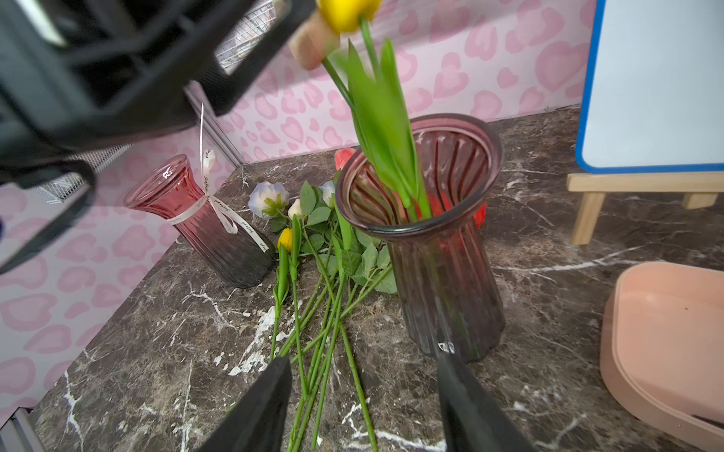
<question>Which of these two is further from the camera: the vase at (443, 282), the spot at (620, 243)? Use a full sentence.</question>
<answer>Of the two, the vase at (443, 282) and the spot at (620, 243), the farther is the spot at (620, 243).</answer>
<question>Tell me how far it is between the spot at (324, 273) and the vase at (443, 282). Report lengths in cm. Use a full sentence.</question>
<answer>As the crow flies, the spot at (324, 273) to the vase at (443, 282) is 25.7 centimetres.</answer>
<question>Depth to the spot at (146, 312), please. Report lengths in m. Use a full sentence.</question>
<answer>The camera sees the spot at (146, 312) at a depth of 0.554 metres.</answer>
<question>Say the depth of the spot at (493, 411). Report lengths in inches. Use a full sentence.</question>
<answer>Measured from the camera, the spot at (493, 411) is 2.6 inches away.</answer>
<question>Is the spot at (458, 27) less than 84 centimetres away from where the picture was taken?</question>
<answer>Yes</answer>
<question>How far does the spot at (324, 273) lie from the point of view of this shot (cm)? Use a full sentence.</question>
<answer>The distance between the lens and the spot at (324, 273) is 41.0 centimetres.</answer>
